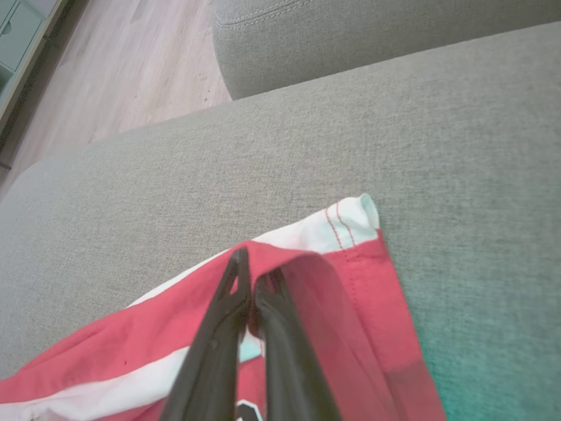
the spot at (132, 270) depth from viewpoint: 17.7 centimeters
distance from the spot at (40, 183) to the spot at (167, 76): 84.3 centimeters
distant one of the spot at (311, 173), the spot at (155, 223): the spot at (155, 223)
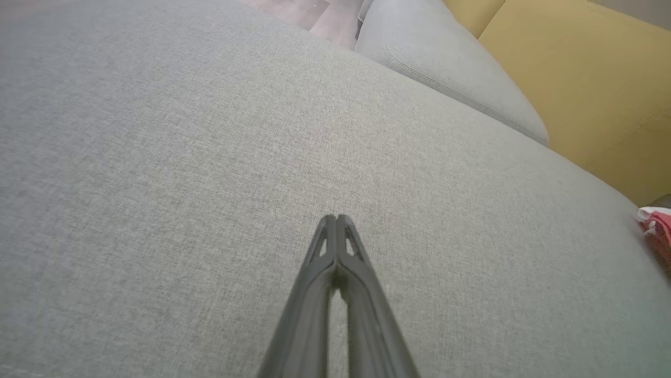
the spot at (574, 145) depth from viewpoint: 69.0 centimeters
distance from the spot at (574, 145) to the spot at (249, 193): 90.5 centimeters
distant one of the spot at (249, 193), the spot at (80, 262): the spot at (249, 193)
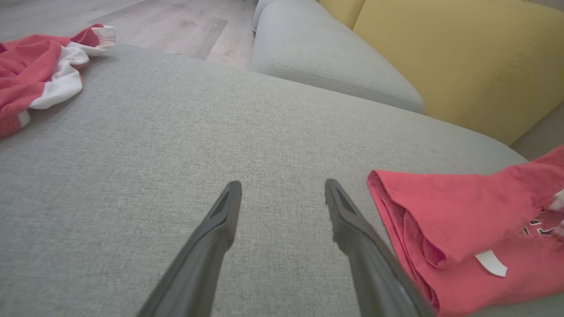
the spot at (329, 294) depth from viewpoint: 14.9 centimeters
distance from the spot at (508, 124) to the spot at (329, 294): 87.7 centimeters
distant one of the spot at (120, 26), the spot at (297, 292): the spot at (120, 26)
